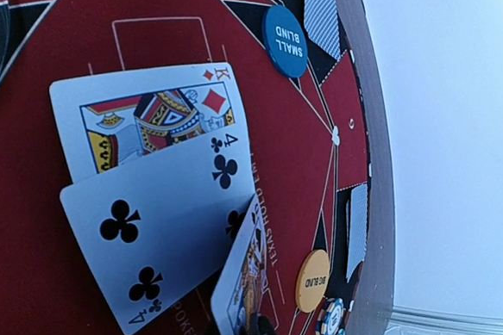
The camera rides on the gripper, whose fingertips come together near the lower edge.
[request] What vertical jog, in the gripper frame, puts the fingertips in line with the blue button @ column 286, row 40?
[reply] 9.5 centimeters up
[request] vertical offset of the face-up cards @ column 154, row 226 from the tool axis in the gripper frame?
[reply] 2.8 centimeters up
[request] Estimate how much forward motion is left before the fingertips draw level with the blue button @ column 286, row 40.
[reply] 12.3 centimeters
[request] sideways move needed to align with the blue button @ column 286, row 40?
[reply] 2.9 centimeters to the right
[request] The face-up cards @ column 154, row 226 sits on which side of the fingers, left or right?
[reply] left
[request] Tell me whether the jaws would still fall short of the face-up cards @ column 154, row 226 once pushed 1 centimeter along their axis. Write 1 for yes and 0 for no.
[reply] 1
